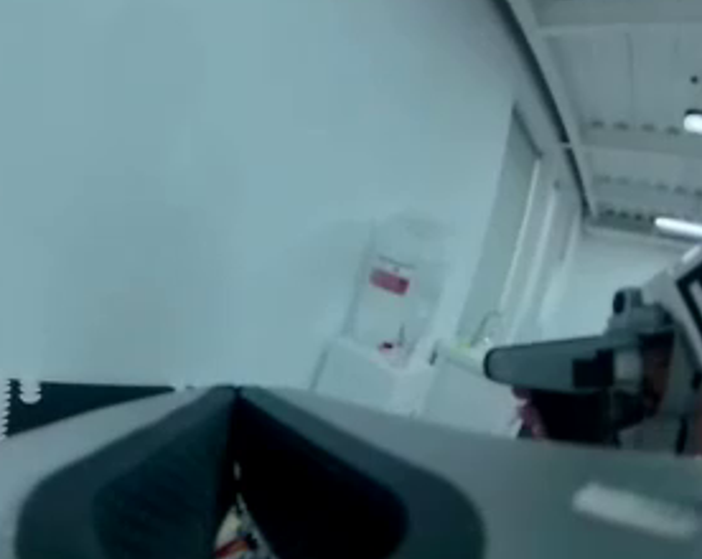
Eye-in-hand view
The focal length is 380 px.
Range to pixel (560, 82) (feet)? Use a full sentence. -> The scene depth at pixel (560, 82) is 8.4 feet.
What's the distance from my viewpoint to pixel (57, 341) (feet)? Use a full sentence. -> From the lens, pixel (57, 341) is about 2.3 feet away.
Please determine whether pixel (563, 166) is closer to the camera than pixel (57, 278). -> No
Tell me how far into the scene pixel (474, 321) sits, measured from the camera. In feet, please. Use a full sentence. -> The range from the camera to pixel (474, 321) is 10.9 feet.
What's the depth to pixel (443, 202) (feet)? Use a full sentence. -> Measured from the camera, pixel (443, 202) is 6.2 feet away.
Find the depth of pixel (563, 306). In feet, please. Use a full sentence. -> The z-distance from the camera to pixel (563, 306) is 18.1 feet.
